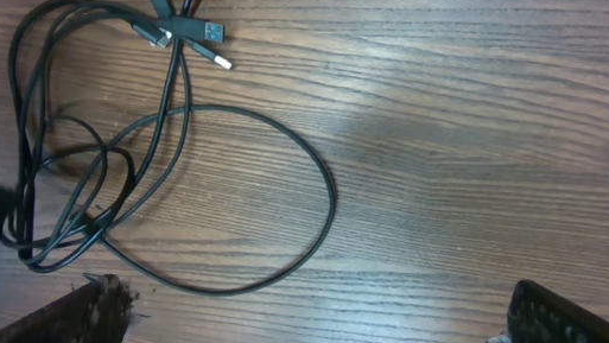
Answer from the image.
For alignment with the dark curve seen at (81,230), the direction of travel is left.
Depth-wise, along the approach, the dark curve lies in front of the fingers by 8 inches.
